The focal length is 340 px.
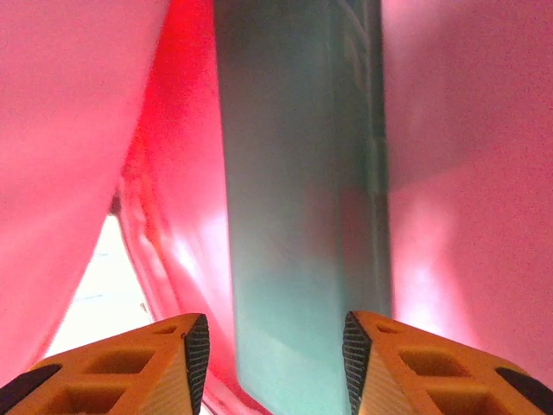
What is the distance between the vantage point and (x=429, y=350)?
0.233ft

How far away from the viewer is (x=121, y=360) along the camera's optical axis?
2.84 inches

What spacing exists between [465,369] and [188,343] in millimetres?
57

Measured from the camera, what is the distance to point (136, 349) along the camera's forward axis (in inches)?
2.82

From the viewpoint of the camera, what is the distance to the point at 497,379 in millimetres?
60

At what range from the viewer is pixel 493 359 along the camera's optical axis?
0.217 feet

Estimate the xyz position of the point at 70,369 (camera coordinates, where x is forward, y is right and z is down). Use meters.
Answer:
(0.062, -0.039, 0.030)

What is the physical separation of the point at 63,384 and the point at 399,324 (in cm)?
7.0

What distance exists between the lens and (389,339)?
0.243ft

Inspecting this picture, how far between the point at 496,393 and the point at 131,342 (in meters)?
0.070

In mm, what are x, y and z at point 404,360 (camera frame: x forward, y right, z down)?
(71, 27, 33)

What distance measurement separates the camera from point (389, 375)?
61mm

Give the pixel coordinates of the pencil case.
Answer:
(298, 217)

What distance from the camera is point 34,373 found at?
61 mm
